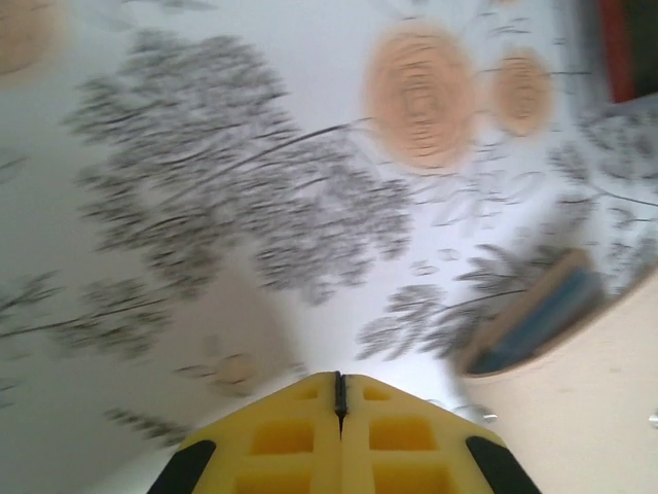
Left or right: which way must the jaws travel to line up with the bluish strip located at <535, 319>?
Right

What's the camera's distance to the bluish strip located at <535, 319>, in centimetres?
13.7 cm

